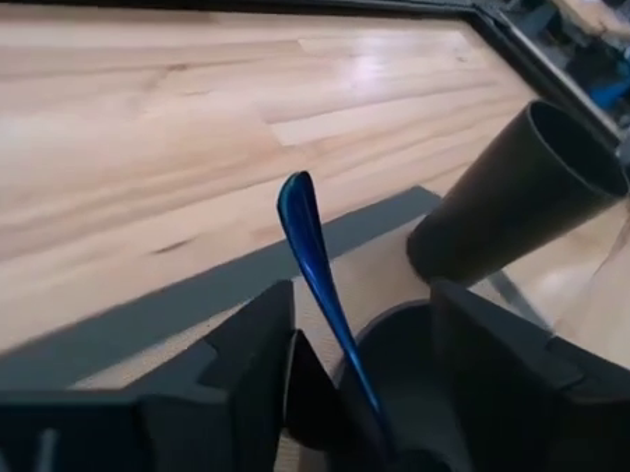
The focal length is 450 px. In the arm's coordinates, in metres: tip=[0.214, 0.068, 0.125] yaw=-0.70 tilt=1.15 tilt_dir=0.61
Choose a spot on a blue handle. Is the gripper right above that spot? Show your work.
Blue handle: at (298, 207)
Going straight down, the gripper lands at: (195, 446)
Gap right in the image ~ -0.013 m (measured parallel to the ground, though from here the point appears right of the landing spot)
Gap up in the image ~ 0.036 m
Image right, in the arm's axes = (cos(yaw), sin(yaw)) = (cos(-0.70), sin(-0.70)) = (0.765, -0.644)
Image up, in the arm's axes = (-sin(yaw), cos(yaw)) = (0.644, 0.765)
Move = gap right * image right + gap up * image up = -0.013 * (0.765, -0.644) + 0.036 * (0.644, 0.765) = (0.013, 0.036) m
Target = tip + move = (0.214, 0.068) + (0.013, 0.036) = (0.227, 0.104) m
Distance to move = sqrt(0.013**2 + 0.036**2) = 0.038 m
Lined up (within 0.02 m)? 0.038 >= 0.02, so no
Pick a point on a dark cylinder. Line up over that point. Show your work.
Dark cylinder: at (542, 180)
Going straight down, the gripper lands at: (195, 446)
Gap right in the image ~ 0.127 m
Gap up in the image ~ 0.119 m
Image right, in the arm's axes = (cos(yaw), sin(yaw)) = (cos(-0.70), sin(-0.70)) = (0.765, -0.644)
Image up, in the arm's axes = (-sin(yaw), cos(yaw)) = (0.644, 0.765)
Move = gap right * image right + gap up * image up = 0.127 * (0.765, -0.644) + 0.119 * (0.644, 0.765) = (0.174, 0.009) m
Target = tip + move = (0.214, 0.068) + (0.174, 0.009) = (0.388, 0.077) m
Distance to move = sqrt(0.174**2 + 0.009**2) = 0.174 m
Lined up already (within 0.02 m)? 0.174 >= 0.02, so no
